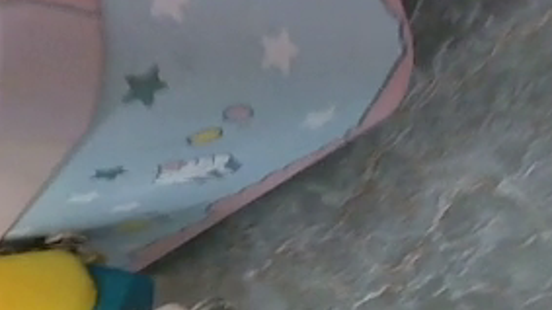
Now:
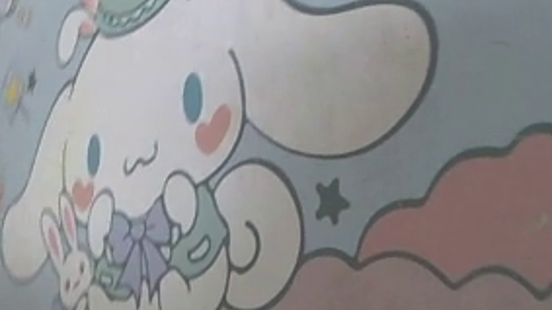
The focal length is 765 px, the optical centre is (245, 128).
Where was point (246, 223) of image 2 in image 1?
moved
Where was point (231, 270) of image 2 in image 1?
moved
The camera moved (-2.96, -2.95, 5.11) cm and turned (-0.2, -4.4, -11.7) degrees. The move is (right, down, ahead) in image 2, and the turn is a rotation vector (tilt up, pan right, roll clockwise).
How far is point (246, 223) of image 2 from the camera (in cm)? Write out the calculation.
In image 1: it moved, so can't triangulate
Depth ≈ 10.6 cm
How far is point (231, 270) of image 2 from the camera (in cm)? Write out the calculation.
In image 1: it moved, so can't triangulate
Depth ≈ 10.8 cm
